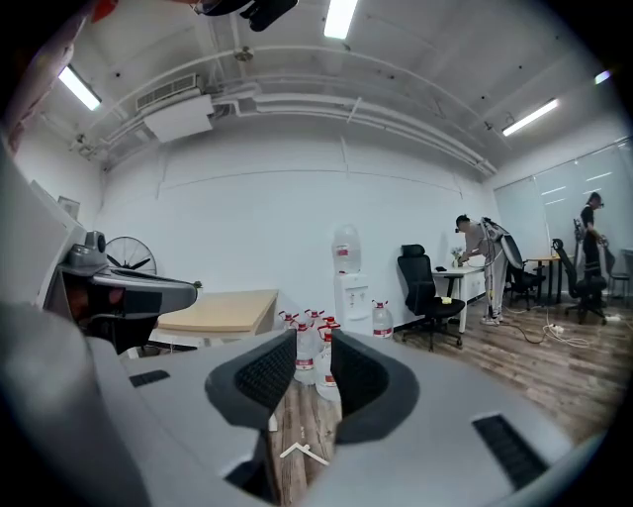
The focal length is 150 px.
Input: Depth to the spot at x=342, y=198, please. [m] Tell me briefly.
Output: I'd estimate 1.65 m.
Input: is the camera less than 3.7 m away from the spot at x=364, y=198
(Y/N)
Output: Y
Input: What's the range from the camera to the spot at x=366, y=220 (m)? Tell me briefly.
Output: It's about 1.68 m away.
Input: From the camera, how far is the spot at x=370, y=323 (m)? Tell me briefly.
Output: Estimated at 1.34 m.
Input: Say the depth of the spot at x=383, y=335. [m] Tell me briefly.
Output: It's roughly 1.35 m from the lens.
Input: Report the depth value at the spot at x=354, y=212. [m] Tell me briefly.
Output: Estimated at 1.66 m.
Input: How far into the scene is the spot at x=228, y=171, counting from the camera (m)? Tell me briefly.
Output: 1.45 m or so.
